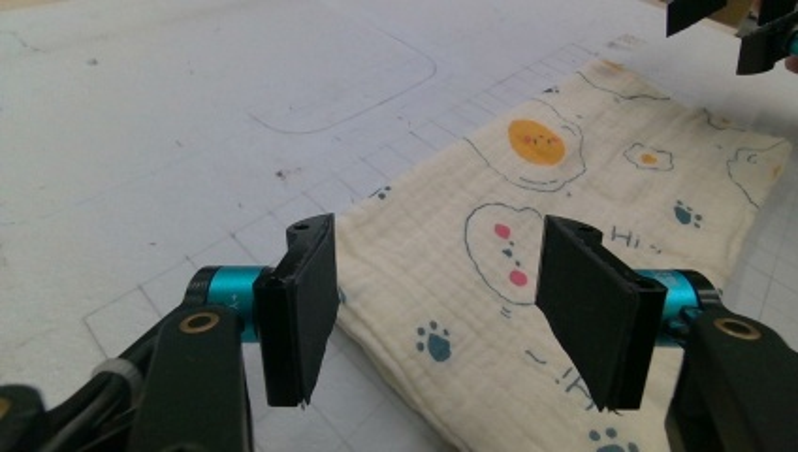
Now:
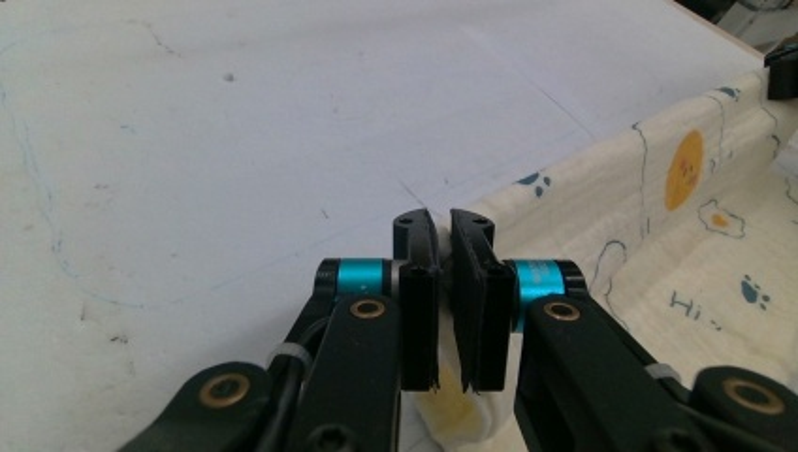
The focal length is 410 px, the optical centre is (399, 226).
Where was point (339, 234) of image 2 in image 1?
[191, 155]
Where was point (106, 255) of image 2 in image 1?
out of view
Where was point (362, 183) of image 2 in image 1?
[213, 119]
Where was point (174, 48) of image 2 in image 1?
[38, 46]
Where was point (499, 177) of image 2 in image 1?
[339, 99]
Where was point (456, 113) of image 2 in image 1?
[304, 60]
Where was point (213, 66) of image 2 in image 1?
[77, 56]
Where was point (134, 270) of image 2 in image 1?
[6, 201]
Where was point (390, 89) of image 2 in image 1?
[243, 51]
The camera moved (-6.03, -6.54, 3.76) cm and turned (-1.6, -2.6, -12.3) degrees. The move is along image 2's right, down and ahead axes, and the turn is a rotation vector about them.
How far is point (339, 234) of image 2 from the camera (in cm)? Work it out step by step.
Same point in image 1: (191, 155)
Lens distortion: small
Corrected for the turn = (191, 155) rotated by (1.6, 2.6, 12.3) degrees = (233, 105)
Parallax in y = 105 - 234 = -129 px
Pixels from centre = 105 - 226 = -121 px
Depth = (focal length * move down - pixels from centre * move ahead) / parallax = (410 * (-6.54) - (-121) * 3.76) / (-129) = (-2681.4 - (-454.96)) / (-129) = -2226.44 / (-129) = 17.3 cm
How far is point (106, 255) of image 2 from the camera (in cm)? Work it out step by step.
Same point in image 1: out of view, so can't triangulate
Estimated depth ≈ 14.3 cm
